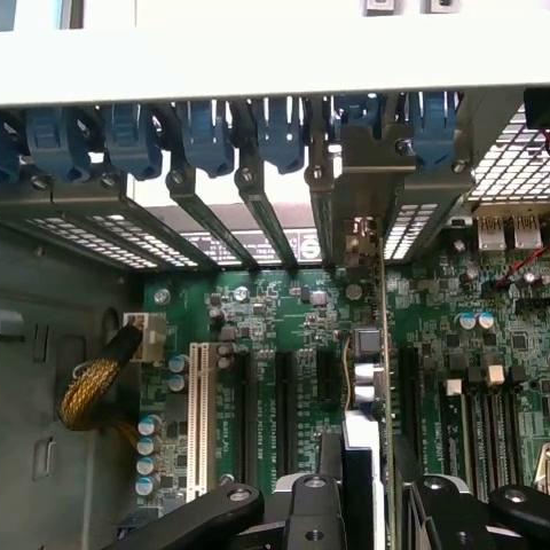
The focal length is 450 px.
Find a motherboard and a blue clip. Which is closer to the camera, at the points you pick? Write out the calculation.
Motherboard: pixel (549, 383), depth ≈ 22.3 cm
Blue clip: pixel (131, 134), depth ≈ 11.7 cm
Depths: 11.7 < 22.3
Closer: blue clip
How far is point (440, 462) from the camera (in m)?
0.22
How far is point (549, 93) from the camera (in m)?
0.10
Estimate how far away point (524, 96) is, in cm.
11.5
